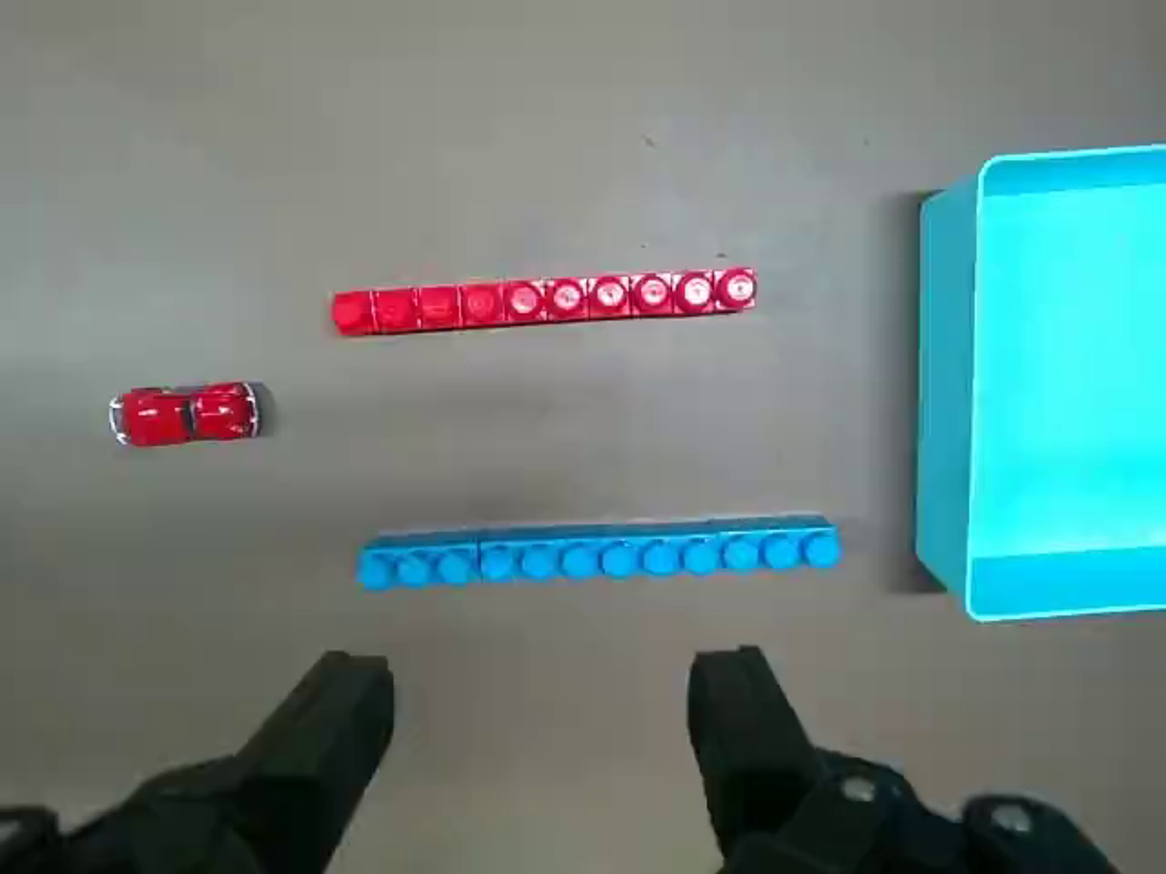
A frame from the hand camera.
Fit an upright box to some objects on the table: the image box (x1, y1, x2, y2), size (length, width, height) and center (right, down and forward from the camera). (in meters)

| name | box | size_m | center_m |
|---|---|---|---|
| red toy car | [109, 382, 261, 446] | [0.113, 0.043, 0.040] | [-0.313, -0.019, 0.556] |
| blue block strip | [357, 517, 842, 590] | [0.370, 0.036, 0.055] | [0.013, 0.089, 0.565] |

